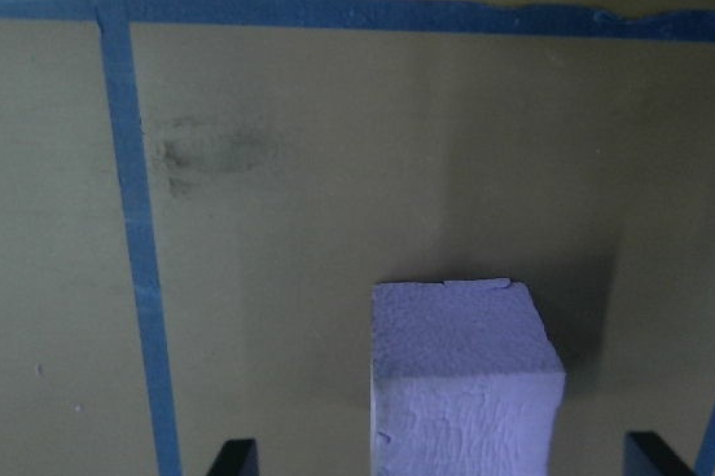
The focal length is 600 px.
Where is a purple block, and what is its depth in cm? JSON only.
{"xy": [468, 374], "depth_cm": 17.8}
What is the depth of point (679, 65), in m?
0.199
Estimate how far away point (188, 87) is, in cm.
19.8
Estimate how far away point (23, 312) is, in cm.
23.1
